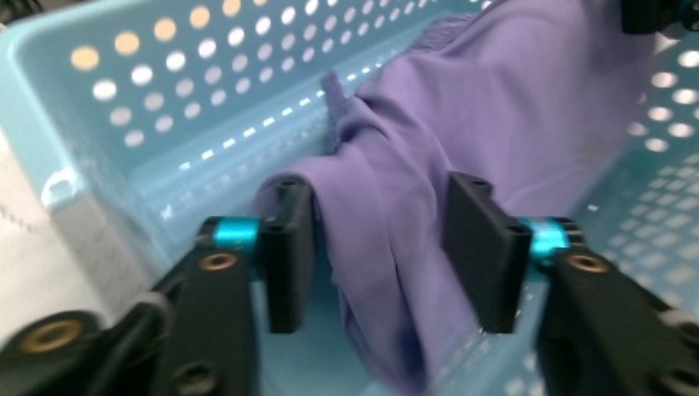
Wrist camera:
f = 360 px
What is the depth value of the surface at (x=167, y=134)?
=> ~180 millimeters
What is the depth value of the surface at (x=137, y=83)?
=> ~149 millimeters
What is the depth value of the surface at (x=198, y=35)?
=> ~152 millimeters
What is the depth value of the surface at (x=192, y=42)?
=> ~153 millimeters
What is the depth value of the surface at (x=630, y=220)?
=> ~202 millimeters
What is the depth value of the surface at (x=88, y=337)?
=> ~52 millimeters
